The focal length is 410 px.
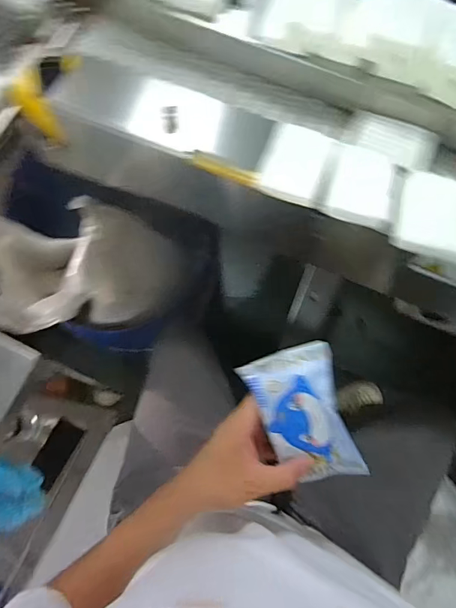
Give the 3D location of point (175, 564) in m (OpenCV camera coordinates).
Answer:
(-0.042, 0.210, 0.321)

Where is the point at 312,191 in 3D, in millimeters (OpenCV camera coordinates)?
(101, -134, 498)

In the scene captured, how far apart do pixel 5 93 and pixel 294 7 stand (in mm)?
413

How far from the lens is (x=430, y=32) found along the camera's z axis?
50.6 cm

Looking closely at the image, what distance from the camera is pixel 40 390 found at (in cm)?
92.7

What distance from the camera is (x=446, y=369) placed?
1.203 metres

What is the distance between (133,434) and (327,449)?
15.75 inches

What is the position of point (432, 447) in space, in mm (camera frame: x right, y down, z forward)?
(335, 236, 670)

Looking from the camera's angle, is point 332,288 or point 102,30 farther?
point 332,288

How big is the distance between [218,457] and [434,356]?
3.423 ft

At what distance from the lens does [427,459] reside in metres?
0.667

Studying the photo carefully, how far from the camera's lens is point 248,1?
23.49 inches

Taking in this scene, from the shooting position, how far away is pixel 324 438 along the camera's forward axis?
39.2 cm

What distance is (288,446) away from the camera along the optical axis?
0.406 m

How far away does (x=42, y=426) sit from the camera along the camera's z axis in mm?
932

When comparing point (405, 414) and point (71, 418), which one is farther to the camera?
point (405, 414)

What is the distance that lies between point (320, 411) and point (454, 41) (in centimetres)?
48.4

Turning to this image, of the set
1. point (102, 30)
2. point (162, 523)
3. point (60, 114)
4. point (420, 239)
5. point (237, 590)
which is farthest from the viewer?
point (102, 30)

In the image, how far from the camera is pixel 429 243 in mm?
488

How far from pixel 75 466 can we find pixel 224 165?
0.793 metres

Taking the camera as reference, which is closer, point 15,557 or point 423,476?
point 423,476

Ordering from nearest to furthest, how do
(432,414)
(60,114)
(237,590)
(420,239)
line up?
(237,590)
(420,239)
(60,114)
(432,414)

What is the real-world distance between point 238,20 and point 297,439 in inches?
22.66
